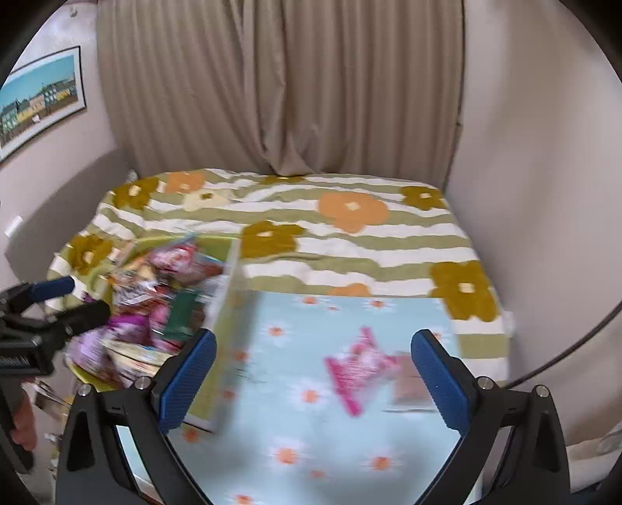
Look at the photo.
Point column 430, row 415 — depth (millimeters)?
276 mm
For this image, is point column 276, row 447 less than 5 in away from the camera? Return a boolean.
false
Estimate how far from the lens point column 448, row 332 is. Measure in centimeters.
38.1 cm
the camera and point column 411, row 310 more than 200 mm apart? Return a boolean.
true
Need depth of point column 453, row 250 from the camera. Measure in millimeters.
772 mm
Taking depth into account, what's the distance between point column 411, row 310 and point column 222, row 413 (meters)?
0.382 m
